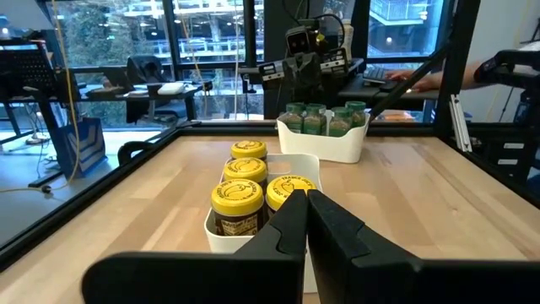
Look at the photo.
whats closer to the camera the white tray @ (336, 149) or the jar @ (237, 194)
Tell me briefly.
=> That would be the jar.
What's the actual width across the jar @ (237, 194), in centimetres? Tell me briefly.
=> Around 4.6 cm, I'd say.
